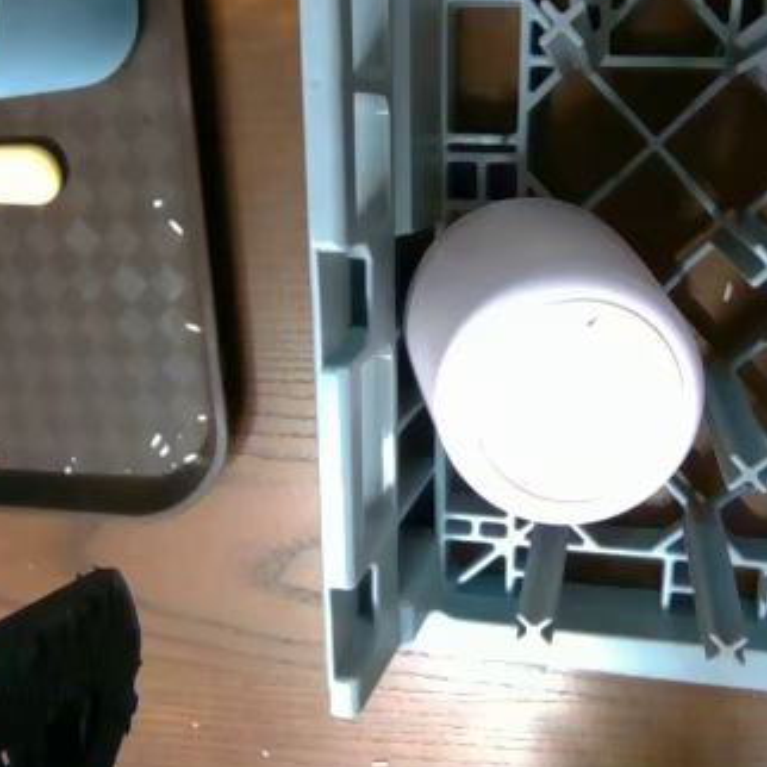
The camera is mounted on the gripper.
the brown tray at (41, 306) left or right of hand:
left
